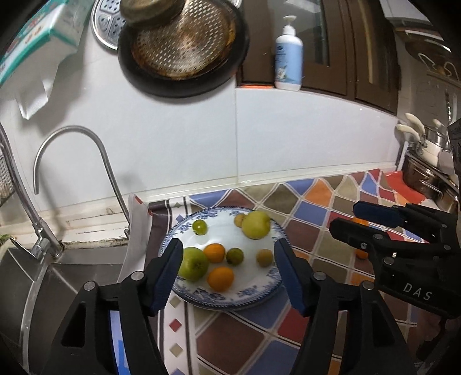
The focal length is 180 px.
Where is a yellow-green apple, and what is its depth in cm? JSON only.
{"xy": [255, 225], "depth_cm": 28.8}
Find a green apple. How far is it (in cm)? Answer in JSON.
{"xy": [193, 264], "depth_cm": 22.6}
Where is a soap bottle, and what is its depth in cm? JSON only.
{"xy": [289, 55], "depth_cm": 26.5}
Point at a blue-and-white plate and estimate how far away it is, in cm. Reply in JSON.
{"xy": [251, 294], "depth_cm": 21.1}
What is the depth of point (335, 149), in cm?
40.6
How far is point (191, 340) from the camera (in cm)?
16.4
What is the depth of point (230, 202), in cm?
37.6
